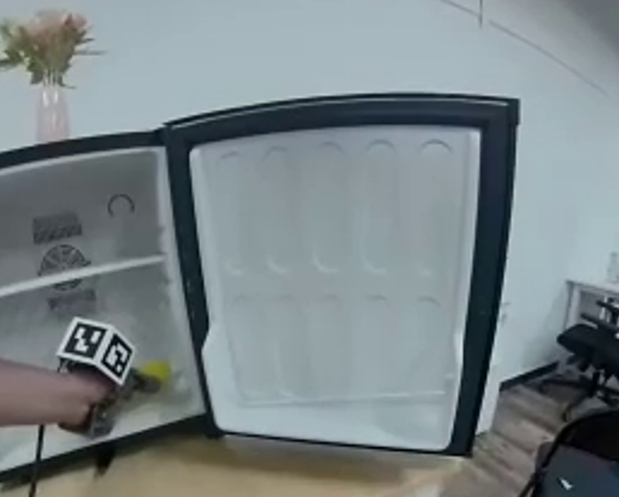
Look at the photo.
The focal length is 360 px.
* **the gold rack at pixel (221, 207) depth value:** not visible
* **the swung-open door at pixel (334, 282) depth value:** 0.45 m
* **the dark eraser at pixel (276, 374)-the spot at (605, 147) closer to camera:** not in the image
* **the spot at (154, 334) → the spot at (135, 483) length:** 0.32 m
